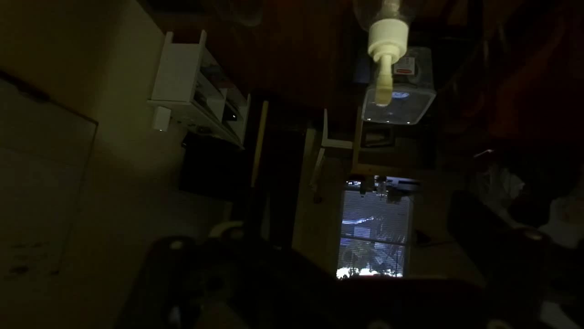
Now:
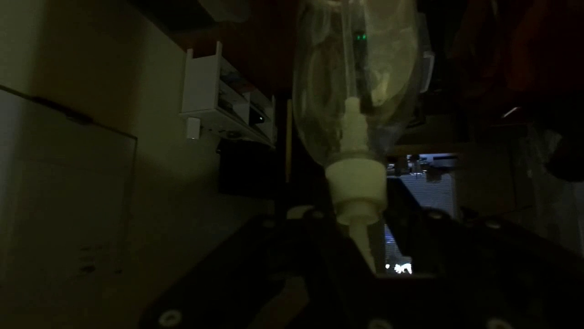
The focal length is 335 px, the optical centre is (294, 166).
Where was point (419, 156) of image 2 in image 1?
[386, 178]
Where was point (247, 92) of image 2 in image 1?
[224, 88]
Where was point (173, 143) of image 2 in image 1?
[137, 132]
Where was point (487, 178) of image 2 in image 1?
[443, 207]
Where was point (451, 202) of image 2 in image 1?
[406, 224]
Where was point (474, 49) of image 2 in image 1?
[457, 86]
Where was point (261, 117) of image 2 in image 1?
[234, 115]
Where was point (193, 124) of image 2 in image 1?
[163, 114]
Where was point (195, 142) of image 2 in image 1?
[161, 134]
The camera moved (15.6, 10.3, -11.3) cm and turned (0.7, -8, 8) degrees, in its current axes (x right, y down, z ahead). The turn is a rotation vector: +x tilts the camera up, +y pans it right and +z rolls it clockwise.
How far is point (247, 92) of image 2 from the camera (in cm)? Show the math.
Match in image 1: (224, 88)
Lens distortion: small
Without the rotation = (224, 88) rotated by (-0.7, 8, -8) degrees = (262, 101)
Shift in x = 262 - 247 = 15 px
Pixels from centre = 262 - 294 = -32 px
Depth = (focal length * move right - pixels from centre * move ahead) / shift = (335 * 15.6 - (-32) * (-11.3)) / 15 = (5226 - 361.6) / 15 = 4864.4 / 15 = 324.3 cm
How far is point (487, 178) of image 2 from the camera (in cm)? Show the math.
Match in image 1: (443, 207)
Lens distortion: small
Without the rotation = (443, 207) rotated by (-0.7, 8, -8) degrees = (508, 188)
Shift in x = 508 - 487 = 21 px
Pixels from centre = 508 - 294 = 214 px
Depth = (focal length * move right - pixels from centre * move ahead) / shift = (335 * 15.6 - 214 * (-11.3)) / 21 = (5226 - (-2418.2)) / 21 = 7644.2 / 21 = 364.0 cm
